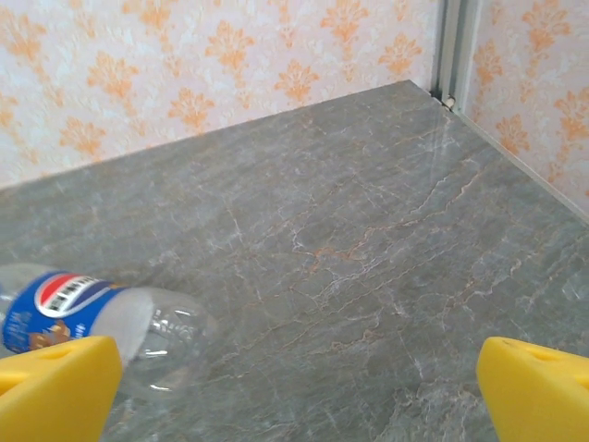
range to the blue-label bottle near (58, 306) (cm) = 23.6
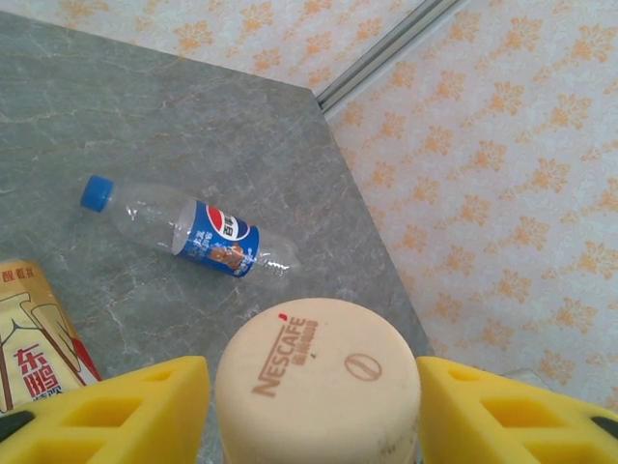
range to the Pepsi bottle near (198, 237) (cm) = 36.7
